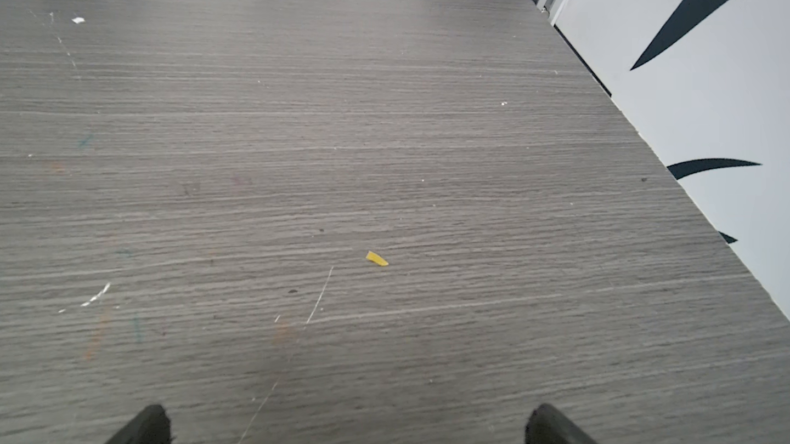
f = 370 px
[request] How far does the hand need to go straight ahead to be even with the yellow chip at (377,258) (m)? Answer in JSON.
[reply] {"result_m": 0.091}
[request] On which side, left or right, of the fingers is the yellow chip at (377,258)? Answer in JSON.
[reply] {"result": "right"}
